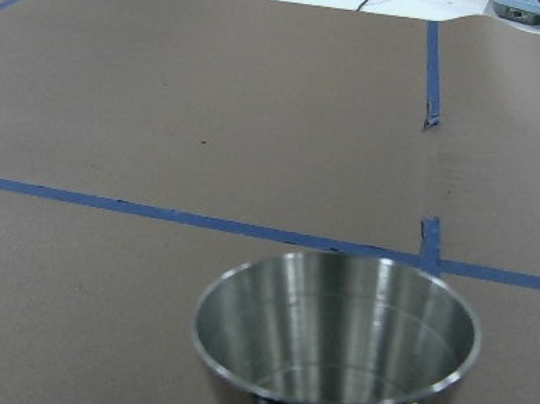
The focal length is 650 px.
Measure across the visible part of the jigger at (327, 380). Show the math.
Physical size ~ 4.2 cm
Opposite edges: (210, 380), (459, 380)
Size in the image = 459 - 210 = 249 px
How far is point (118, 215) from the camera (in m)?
0.345
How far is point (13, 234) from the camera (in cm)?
32.6
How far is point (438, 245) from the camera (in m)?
0.342
